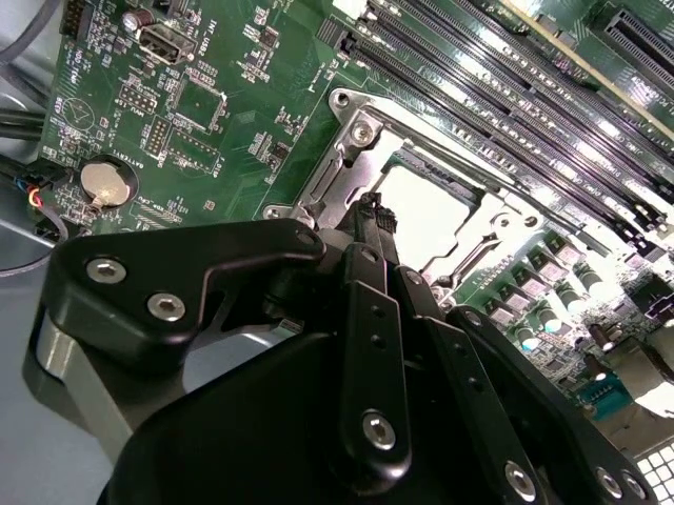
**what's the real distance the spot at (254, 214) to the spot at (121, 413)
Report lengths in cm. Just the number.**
12.5

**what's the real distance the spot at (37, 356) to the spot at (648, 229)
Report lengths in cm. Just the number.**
19.9

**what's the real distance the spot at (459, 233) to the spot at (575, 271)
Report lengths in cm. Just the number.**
6.3

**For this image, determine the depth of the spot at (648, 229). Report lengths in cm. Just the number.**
16.2

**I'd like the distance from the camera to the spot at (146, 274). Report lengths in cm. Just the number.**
7.5

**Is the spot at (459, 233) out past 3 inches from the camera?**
Yes

